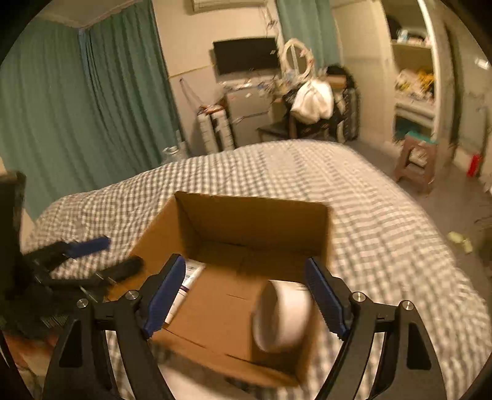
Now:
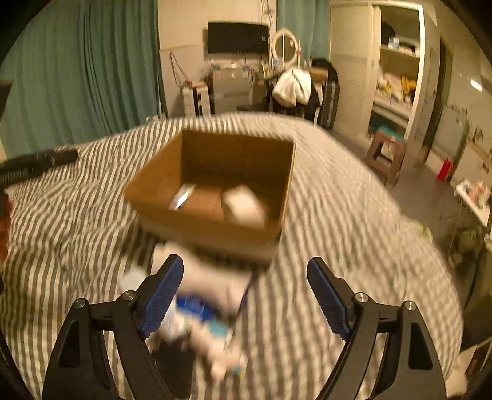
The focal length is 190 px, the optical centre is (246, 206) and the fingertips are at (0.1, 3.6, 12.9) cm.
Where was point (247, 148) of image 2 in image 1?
[266, 211]
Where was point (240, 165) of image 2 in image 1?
[259, 233]
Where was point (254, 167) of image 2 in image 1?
[278, 235]
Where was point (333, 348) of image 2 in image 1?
out of view
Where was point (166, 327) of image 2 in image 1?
out of view
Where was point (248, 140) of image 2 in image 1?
[266, 201]
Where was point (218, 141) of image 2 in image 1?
[225, 204]
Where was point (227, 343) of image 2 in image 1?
out of view
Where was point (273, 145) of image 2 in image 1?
[300, 209]
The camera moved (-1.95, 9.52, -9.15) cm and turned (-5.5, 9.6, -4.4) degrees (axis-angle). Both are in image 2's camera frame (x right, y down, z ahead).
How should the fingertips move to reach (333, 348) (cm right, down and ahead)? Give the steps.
Match in image 1: out of view, so can't triangulate
Depth ≈ 17.3 cm
Right of the camera ≈ 11.1 cm
Down from the camera ≈ 18.1 cm
From the fingertips = (right, down, depth) - fingertips = (11.1, 18.1, 17.3) - (0.1, 3.6, 12.9) = (11.0, 14.5, 4.4) cm
Would closing now pinch that exact spot? no
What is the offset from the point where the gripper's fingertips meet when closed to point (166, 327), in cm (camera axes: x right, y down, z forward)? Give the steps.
Match in image 1: out of view, so can't triangulate
Depth ≈ 16.0 cm
Right of the camera ≈ -8.6 cm
Down from the camera ≈ 13.0 cm
From the fingertips = (right, down, depth) - fingertips = (-8.6, 13.0, 16.0) - (0.1, 3.6, 12.9) = (-8.7, 9.4, 3.1) cm
Would closing now pinch that exact spot? no
